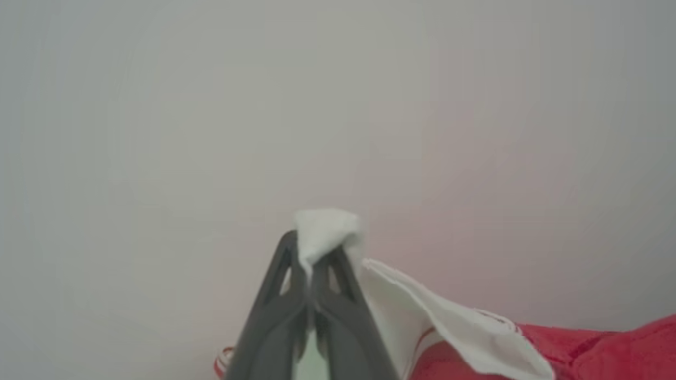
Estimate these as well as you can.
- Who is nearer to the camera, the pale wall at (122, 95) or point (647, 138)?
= pale wall at (122, 95)
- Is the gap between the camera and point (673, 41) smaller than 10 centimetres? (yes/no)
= No.
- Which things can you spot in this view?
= A dark gripper, white cloth, red fabric and a plain pale background.
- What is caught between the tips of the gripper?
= A piece of white fabric is between the gripper's tips.
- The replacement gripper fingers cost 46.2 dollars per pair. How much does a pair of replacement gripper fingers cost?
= 46.2 dollars
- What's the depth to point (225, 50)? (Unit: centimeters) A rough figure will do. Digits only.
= 21
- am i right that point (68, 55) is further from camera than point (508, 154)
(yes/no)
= No.
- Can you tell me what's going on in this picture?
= A dark gripper is holding up a bit of white cloth, with red and white fabric lying behind it against a plain pale background.
